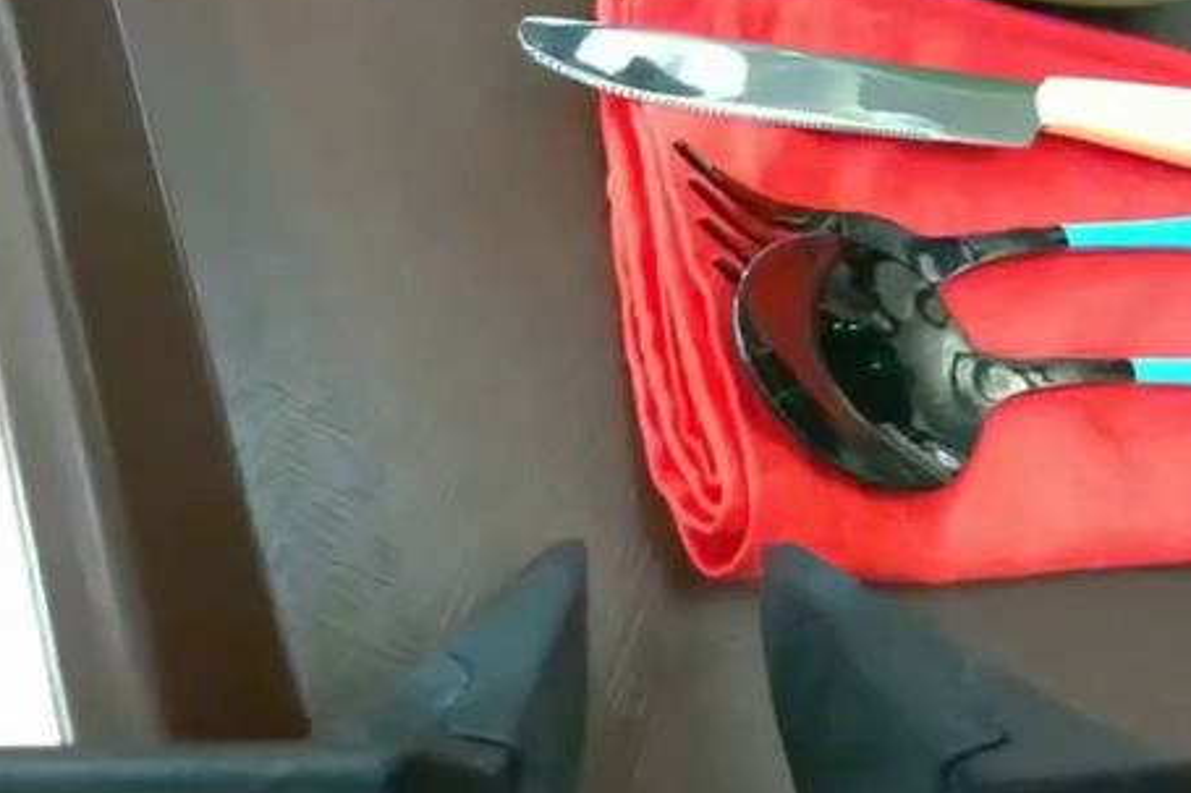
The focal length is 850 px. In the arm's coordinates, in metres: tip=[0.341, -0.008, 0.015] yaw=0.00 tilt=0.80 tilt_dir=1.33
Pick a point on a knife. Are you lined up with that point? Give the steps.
Knife: pixel (948, 105)
Where the gripper would land if it went straight down: (649, 617)
Gap right in the picture ≈ 0.056 m
Gap up in the picture ≈ 0.097 m
Picture right, in the arm's axes = (cos(yaw), sin(yaw)) = (cos(0.00), sin(0.00)) = (1.000, 0.000)
Picture up, in the arm's axes = (-sin(yaw), cos(yaw)) = (0.000, 1.000)
Move = gap right · picture right + gap up · picture up = 0.056 · (1.000, 0.000) + 0.097 · (0.000, 1.000) = (0.056, 0.097) m
New position = tip + move = (0.341, -0.008) + (0.056, 0.097) = (0.397, 0.089) m
Length of the move = √(0.056² + 0.097²) = 0.112 m
Lined up (within 0.02 m)? 0.112 ≥ 0.02, so no
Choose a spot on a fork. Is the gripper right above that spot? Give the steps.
Fork: pixel (1129, 231)
Where the gripper would land if it went straight down: (649, 617)
Gap right in the picture ≈ 0.098 m
Gap up in the picture ≈ 0.080 m
Picture right, in the arm's axes = (cos(yaw), sin(yaw)) = (cos(0.00), sin(0.00)) = (1.000, 0.000)
Picture up, in the arm's axes = (-sin(yaw), cos(yaw)) = (0.000, 1.000)
Move = gap right · picture right + gap up · picture up = 0.098 · (1.000, 0.000) + 0.080 · (0.000, 1.000) = (0.098, 0.080) m
New position = tip + move = (0.341, -0.008) + (0.098, 0.080) = (0.439, 0.072) m
Length of the move = √(0.098² + 0.080²) = 0.127 m
Lined up (within 0.02 m)? 0.127 ≥ 0.02, so no
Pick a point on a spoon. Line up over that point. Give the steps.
Spoon: pixel (867, 378)
Where the gripper would land if it went straight down: (649, 617)
Gap right in the picture ≈ 0.032 m
Gap up in the picture ≈ 0.036 m
Picture right, in the arm's axes = (cos(yaw), sin(yaw)) = (cos(0.00), sin(0.00)) = (1.000, 0.000)
Picture up, in the arm's axes = (-sin(yaw), cos(yaw)) = (0.000, 1.000)
Move = gap right · picture right + gap up · picture up = 0.032 · (1.000, 0.000) + 0.036 · (0.000, 1.000) = (0.032, 0.036) m
New position = tip + move = (0.341, -0.008) + (0.032, 0.036) = (0.373, 0.028) m
Length of the move = √(0.032² + 0.036²) = 0.048 m
Already lined up (within 0.02 m)? 0.048 ≥ 0.02, so no
